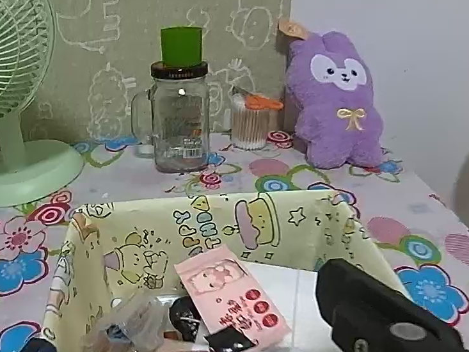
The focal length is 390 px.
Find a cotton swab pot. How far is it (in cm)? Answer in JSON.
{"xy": [251, 123], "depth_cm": 55.8}
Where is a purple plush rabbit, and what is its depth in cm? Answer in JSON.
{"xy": [334, 98], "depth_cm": 51.0}
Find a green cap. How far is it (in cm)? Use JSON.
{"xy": [182, 46], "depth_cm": 43.4}
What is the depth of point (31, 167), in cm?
49.0
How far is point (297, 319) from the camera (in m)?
0.229
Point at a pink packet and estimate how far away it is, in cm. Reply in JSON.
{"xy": [238, 296], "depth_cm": 22.7}
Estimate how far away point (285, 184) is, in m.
0.495
